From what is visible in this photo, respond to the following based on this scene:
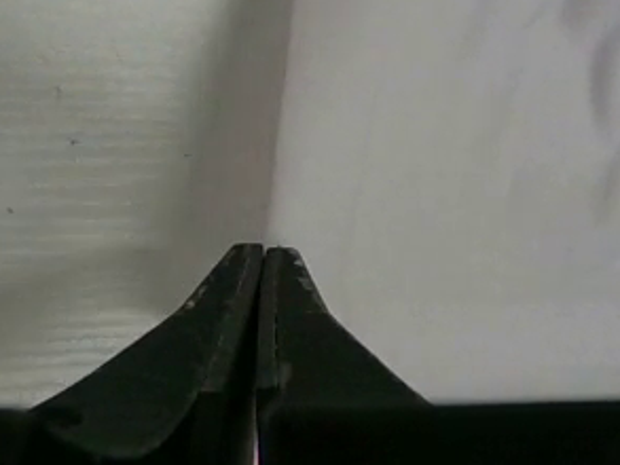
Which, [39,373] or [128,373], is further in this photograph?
[39,373]

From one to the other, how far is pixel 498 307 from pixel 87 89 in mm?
128

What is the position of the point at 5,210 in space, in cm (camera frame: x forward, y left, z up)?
(16.0, 6.0, 0.4)

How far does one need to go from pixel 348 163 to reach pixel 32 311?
79mm

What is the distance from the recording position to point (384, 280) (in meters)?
0.21

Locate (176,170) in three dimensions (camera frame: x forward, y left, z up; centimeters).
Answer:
(17.6, 2.9, 1.4)

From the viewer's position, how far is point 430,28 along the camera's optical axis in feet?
0.66

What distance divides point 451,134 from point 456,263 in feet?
0.11

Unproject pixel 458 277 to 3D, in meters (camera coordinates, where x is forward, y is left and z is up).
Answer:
(0.221, -0.039, -0.012)

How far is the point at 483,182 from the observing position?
0.718 feet

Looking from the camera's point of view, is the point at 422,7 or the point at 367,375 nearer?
the point at 367,375

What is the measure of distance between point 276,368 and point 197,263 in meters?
0.10

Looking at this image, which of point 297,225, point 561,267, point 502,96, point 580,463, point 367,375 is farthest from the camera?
point 561,267

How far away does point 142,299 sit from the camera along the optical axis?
0.18m

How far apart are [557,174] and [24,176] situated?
5.70 inches

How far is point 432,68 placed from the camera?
20.3 centimetres

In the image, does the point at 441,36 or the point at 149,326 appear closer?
the point at 149,326

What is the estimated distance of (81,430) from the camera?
0.07 meters

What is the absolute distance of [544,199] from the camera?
0.761 ft

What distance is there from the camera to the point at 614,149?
24.2 centimetres

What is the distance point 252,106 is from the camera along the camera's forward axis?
182mm

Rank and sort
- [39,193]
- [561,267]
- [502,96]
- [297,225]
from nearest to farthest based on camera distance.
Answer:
[39,193] < [297,225] < [502,96] < [561,267]

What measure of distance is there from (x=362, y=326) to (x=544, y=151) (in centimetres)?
7.2
